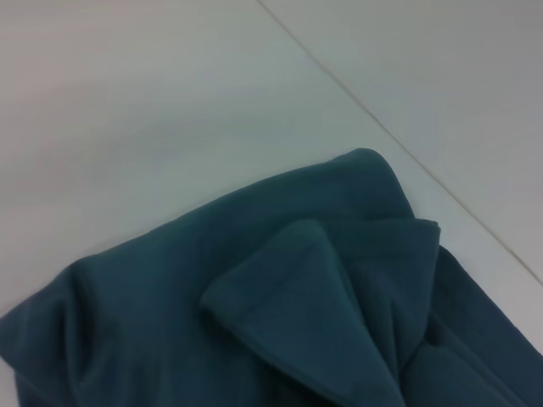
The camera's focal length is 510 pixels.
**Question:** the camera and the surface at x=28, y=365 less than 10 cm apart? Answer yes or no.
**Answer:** no

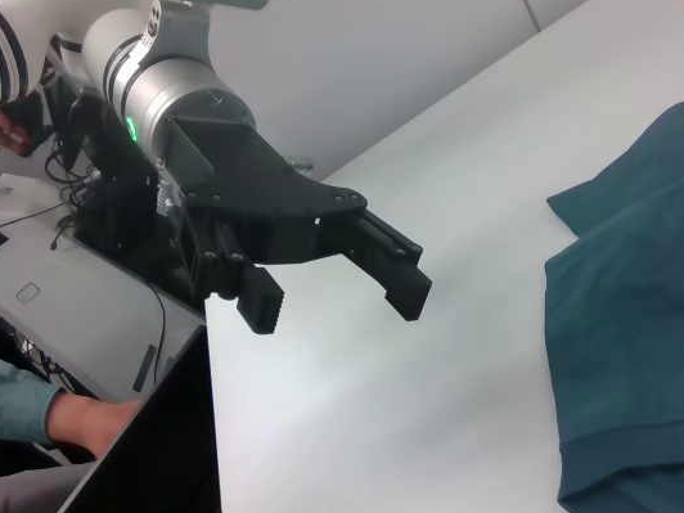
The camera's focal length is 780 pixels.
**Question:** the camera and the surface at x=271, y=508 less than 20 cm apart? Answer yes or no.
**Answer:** no

